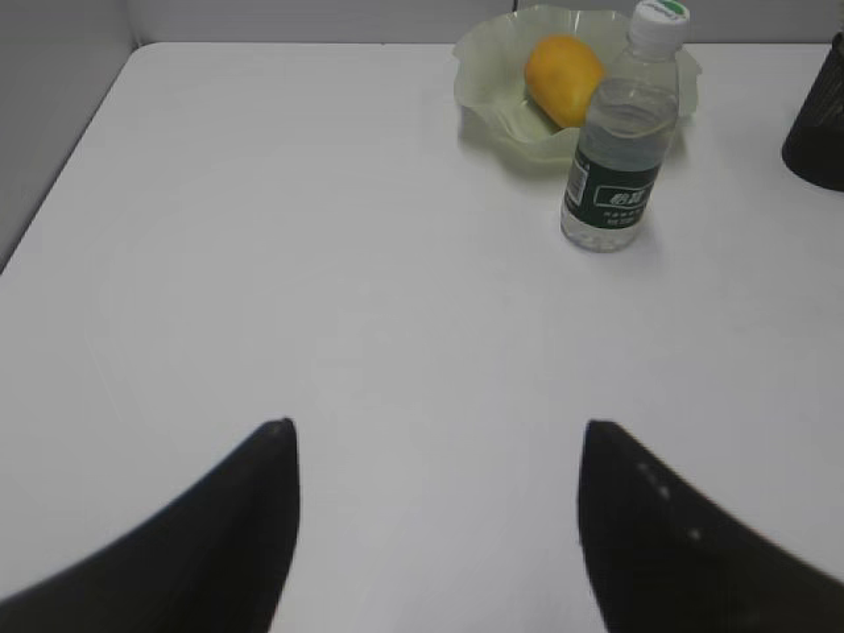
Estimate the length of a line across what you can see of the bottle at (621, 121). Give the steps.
Real span ≈ 5.3 cm
Endpoints: (589, 111), (670, 138)
Span in pixels = sqrt((670 - 589)^2 + (138 - 111)^2) = 85 px
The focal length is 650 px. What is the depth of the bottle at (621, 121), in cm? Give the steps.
Depth = focal length * real span / span in pixels = 650 * 5.3 / 85 = 40.5 cm
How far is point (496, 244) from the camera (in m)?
0.483
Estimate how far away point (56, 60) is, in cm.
52.6
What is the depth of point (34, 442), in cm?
37.2
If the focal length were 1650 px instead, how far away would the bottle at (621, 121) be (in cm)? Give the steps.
Depth = focal length * real span / span in pixels = 1650 * 5.3 / 85 = 102.9 cm
